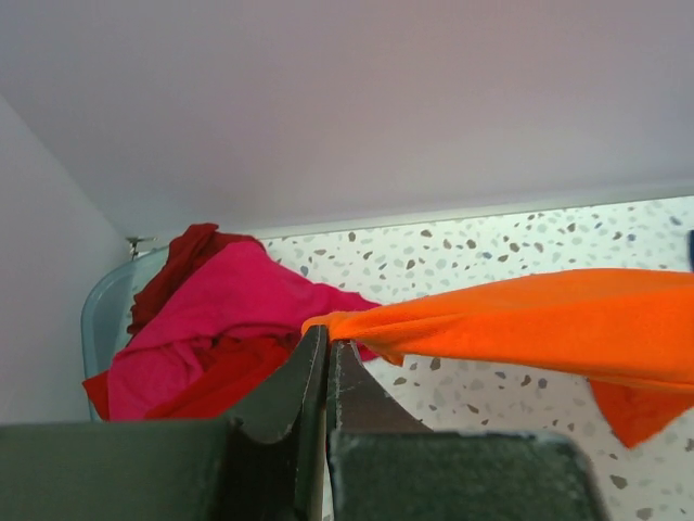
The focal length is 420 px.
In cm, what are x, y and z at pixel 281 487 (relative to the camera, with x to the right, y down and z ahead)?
(-0.9, 2.8, 5.3)

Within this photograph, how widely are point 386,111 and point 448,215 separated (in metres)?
0.244

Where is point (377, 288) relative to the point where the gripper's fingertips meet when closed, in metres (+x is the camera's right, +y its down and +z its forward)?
(0.046, 0.014, 0.532)

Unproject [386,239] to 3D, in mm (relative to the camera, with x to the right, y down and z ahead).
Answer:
(56, -42, 729)

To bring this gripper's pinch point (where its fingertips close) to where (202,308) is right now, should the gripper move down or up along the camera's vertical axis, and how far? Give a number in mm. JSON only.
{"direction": "down", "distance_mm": 37}

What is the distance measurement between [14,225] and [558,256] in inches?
30.54

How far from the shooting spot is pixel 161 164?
24.52 inches

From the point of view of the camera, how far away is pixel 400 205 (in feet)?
2.436

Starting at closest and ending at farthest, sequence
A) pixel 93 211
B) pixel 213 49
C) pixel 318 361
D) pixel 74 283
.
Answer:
pixel 318 361 → pixel 213 49 → pixel 74 283 → pixel 93 211

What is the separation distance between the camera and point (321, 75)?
52.0 centimetres

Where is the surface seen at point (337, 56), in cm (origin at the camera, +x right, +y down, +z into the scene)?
(-1.9, -24.7, 50.3)

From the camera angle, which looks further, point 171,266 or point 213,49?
point 171,266

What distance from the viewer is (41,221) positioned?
22.06 inches

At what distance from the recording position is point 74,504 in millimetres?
29

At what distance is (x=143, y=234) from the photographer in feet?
2.496

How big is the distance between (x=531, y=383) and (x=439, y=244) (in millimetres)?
260

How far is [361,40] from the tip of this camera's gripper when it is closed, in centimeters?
44.3

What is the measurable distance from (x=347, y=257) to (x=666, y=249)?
52.5 cm

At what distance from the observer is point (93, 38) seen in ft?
1.512

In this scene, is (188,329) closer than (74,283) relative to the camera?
Yes

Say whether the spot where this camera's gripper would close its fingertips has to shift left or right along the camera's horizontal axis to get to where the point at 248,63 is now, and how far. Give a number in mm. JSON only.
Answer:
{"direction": "left", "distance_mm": 117}

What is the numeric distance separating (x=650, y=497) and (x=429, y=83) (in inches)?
22.78

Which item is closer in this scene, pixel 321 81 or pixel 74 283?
pixel 321 81

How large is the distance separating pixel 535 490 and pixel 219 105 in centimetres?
59.2

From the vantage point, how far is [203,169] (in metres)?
0.639

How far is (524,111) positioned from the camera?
59.1cm

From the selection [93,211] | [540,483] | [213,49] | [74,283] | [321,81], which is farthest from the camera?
[93,211]
